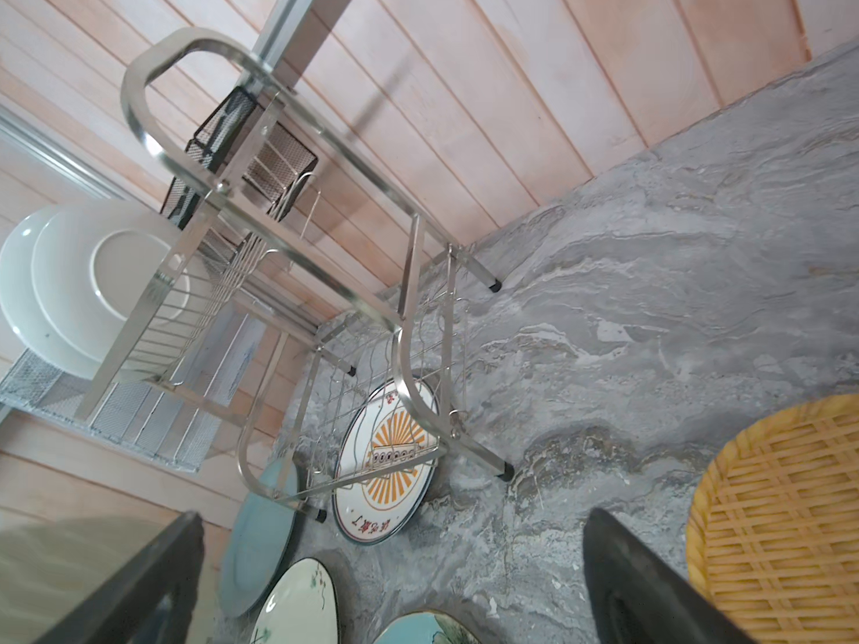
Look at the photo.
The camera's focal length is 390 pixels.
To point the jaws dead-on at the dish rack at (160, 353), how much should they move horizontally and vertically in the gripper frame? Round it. left: 26cm, down: 14cm
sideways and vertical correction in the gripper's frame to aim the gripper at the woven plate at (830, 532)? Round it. right: 23cm, down: 10cm
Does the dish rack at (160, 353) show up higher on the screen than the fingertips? yes
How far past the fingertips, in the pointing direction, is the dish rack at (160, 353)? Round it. 30cm
